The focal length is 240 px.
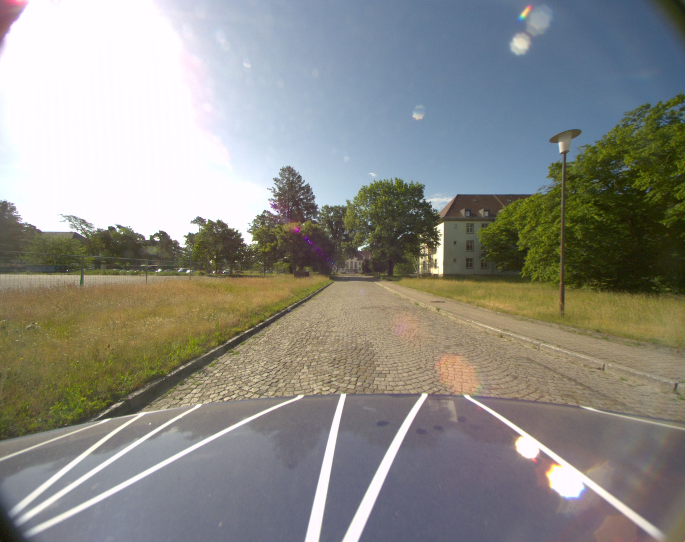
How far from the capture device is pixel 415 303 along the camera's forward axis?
1294 cm

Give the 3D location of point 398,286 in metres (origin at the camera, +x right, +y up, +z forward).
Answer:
(5.56, -1.31, 24.49)

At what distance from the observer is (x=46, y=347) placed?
383 cm

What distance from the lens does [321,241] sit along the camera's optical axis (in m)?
46.5

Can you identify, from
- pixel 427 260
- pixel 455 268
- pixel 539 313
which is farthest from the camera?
pixel 427 260

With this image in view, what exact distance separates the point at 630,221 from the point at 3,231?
410 feet

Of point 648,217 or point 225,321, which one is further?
point 648,217

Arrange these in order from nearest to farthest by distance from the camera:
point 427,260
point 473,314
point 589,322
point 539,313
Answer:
1. point 589,322
2. point 539,313
3. point 473,314
4. point 427,260

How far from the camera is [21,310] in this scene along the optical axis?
5936 mm

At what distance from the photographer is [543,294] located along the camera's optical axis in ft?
43.4

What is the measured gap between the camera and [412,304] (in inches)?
503

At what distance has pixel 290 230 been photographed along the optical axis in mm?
44858

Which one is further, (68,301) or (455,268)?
(455,268)

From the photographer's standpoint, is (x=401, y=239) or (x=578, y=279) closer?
(x=578, y=279)

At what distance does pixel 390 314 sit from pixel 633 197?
16.4m

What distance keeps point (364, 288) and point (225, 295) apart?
1321 cm

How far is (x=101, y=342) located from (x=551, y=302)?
1449 centimetres

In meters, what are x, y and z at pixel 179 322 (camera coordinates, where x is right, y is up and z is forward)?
(-4.23, -1.25, 6.18)

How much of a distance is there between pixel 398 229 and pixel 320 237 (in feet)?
49.1

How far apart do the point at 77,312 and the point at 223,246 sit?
44769 millimetres

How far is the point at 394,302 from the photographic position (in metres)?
13.0

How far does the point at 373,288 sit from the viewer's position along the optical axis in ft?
76.3

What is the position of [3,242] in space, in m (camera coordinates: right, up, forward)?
(-94.02, 8.63, 66.53)
